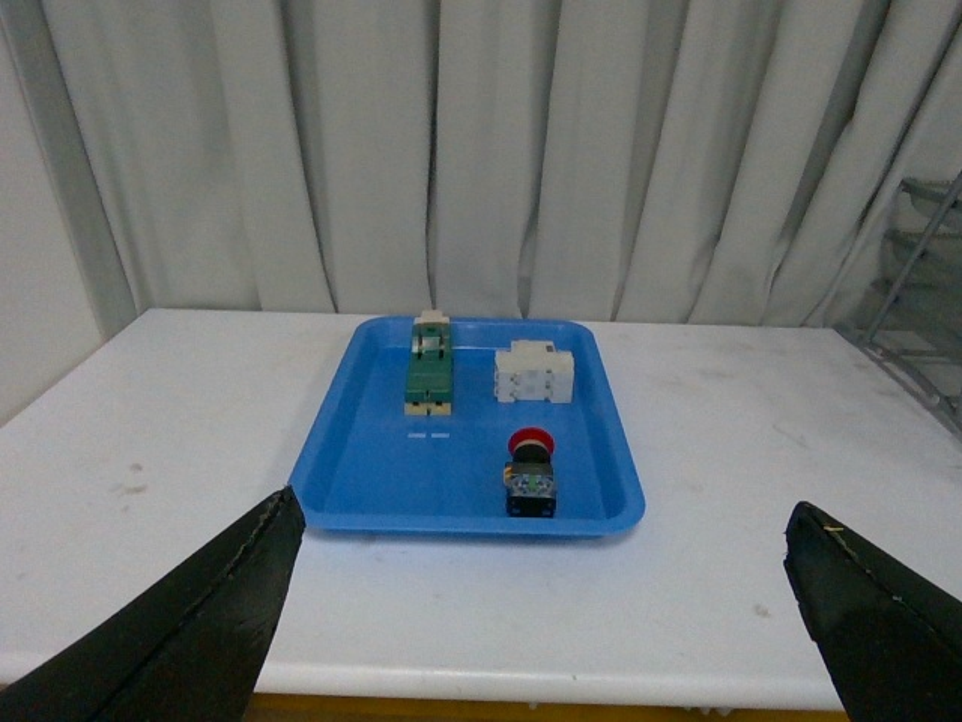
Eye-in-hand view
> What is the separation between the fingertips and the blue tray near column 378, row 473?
41.5 centimetres
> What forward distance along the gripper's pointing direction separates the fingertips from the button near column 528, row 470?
27.9 centimetres
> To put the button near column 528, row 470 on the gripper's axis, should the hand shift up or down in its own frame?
down
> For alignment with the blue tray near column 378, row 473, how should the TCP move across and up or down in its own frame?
9.4 centimetres left, 25.6 centimetres down
